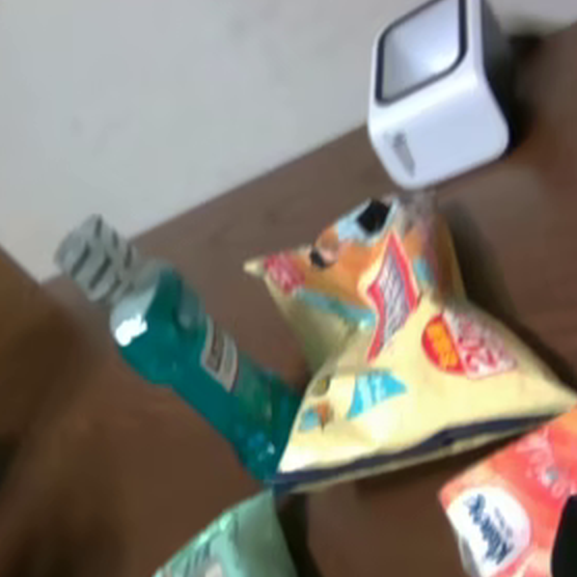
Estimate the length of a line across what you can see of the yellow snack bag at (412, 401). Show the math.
True size ≈ 5.4 cm
Endpoints: (391, 338), (430, 456)
Size in pixels = √((430 - 391)² + (456 - 338)²) = 124 px
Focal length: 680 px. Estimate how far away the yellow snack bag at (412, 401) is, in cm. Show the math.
Distance from the camera = focal length × true size / size in pixels = 680 × 5.4 / 124 = 29.6 cm
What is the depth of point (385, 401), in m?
0.289
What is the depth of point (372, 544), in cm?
29.9
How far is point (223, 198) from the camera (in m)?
0.787
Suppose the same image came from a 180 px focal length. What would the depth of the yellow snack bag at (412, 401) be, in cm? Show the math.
Distance from the camera = focal length × true size / size in pixels = 180 × 5.4 / 124 = 7.8 cm
